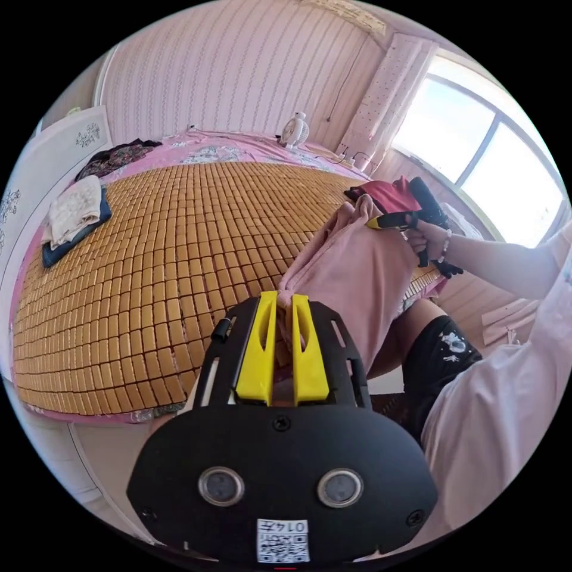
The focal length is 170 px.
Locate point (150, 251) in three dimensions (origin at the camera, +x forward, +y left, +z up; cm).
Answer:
(25.5, 27.1, 7.7)

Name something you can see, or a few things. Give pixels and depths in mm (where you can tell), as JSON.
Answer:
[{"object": "pink long sleeve", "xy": [358, 267]}, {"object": "bamboo mat", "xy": [167, 250], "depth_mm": 267}, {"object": "bed", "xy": [36, 286]}, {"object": "red garment", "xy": [386, 193], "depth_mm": 562}]

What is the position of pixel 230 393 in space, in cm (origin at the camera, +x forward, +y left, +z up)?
(5.7, 2.4, -4.1)

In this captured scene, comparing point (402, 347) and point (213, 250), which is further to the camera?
point (402, 347)

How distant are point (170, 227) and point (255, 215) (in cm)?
20.5

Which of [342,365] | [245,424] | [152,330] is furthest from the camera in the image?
[152,330]

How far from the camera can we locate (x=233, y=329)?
87 mm

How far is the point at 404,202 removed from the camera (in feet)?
1.836

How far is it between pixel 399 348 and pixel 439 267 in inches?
18.45

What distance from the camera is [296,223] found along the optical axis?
1.384 feet

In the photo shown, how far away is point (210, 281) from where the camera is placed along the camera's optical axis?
0.264 metres

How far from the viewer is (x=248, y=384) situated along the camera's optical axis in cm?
6.2

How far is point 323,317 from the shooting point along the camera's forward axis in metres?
0.098

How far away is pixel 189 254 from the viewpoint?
27.9 cm

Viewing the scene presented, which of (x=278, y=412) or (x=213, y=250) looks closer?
(x=278, y=412)

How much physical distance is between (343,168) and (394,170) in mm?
803

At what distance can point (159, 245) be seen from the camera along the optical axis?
0.268 meters

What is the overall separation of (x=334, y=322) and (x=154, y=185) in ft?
2.182
